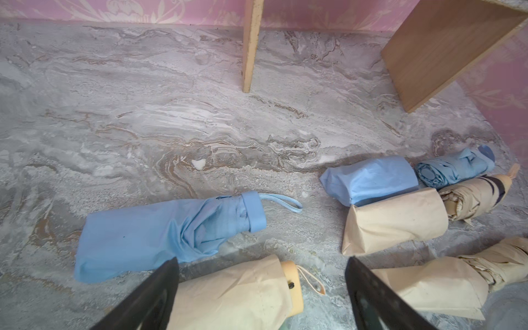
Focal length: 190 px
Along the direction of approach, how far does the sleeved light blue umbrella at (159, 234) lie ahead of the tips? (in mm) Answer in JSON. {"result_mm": 84}
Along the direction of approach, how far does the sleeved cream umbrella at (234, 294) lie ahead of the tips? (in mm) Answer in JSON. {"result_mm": 53}
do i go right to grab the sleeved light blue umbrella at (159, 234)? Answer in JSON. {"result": false}
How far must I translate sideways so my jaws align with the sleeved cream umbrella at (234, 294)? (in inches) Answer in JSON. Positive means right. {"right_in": -1.1}
